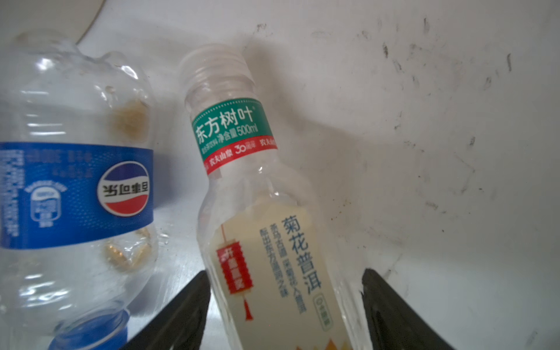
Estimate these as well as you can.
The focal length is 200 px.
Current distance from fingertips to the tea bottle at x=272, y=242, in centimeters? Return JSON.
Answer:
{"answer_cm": 3.3}
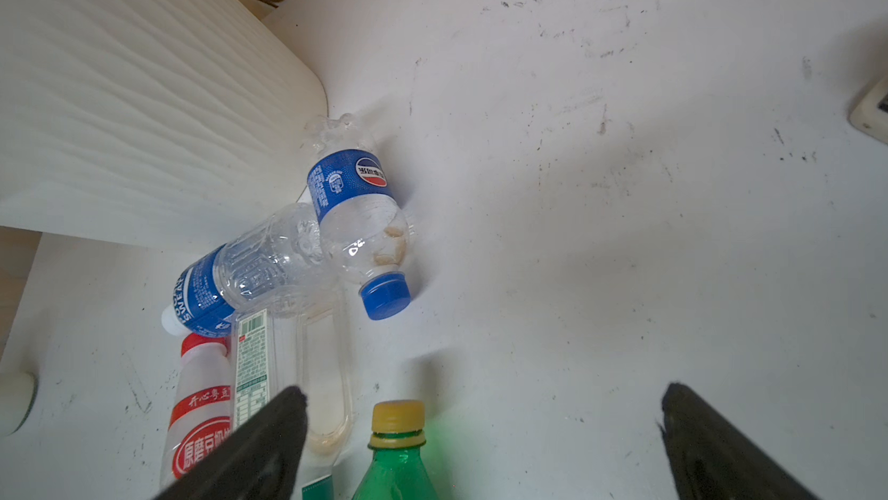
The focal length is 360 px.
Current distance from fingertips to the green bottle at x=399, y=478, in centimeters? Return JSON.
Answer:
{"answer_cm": 13.4}
